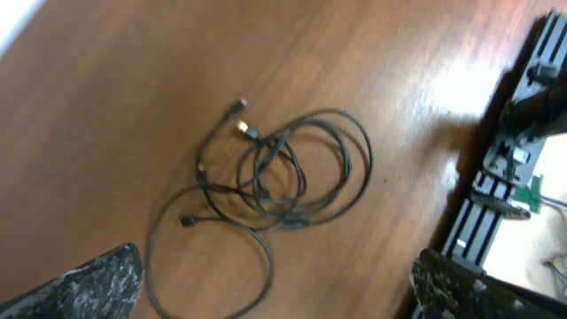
Does the direction the gripper faces take it within 5 centimeters of the small plug located at column 249, row 131?
[A] No
[B] Yes
A
